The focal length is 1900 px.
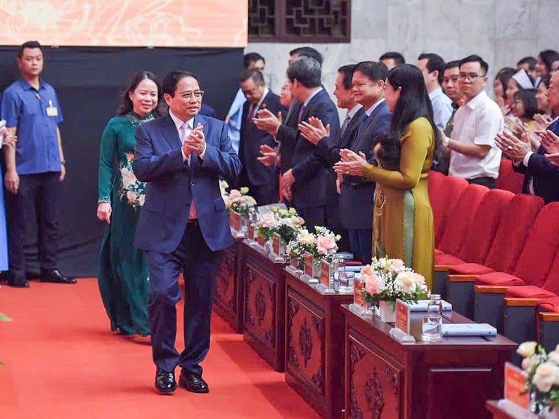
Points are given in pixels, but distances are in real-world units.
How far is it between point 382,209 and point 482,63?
12.8ft

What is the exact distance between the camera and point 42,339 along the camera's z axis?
35.7 ft

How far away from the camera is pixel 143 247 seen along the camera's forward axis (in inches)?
340

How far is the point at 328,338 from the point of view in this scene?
800 cm

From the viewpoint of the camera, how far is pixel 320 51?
17791 mm

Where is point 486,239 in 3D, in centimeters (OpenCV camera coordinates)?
(108, 16, 993)

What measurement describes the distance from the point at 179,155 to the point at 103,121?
257 inches

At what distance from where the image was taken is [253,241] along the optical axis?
10898 millimetres

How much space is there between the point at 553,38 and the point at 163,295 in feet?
35.4

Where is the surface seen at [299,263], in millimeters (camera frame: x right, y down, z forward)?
(94, 260, 9059)

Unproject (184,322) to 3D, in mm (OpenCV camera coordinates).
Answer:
(-449, 534, 8995)

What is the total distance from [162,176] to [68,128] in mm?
6396

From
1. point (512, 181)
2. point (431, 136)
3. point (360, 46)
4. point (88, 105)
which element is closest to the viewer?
point (431, 136)

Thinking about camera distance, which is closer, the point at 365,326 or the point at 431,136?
the point at 365,326

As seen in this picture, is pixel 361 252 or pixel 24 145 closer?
pixel 361 252

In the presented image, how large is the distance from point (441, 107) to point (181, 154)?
564 cm

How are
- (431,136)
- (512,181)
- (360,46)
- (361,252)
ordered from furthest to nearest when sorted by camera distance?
(360,46) → (512,181) → (361,252) → (431,136)

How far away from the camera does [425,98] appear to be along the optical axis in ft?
27.8

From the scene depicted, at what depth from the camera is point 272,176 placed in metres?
15.1

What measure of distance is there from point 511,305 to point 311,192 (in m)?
3.70

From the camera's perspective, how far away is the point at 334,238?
8.57 metres

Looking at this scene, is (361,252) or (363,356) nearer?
(363,356)

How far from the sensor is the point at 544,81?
12.7m
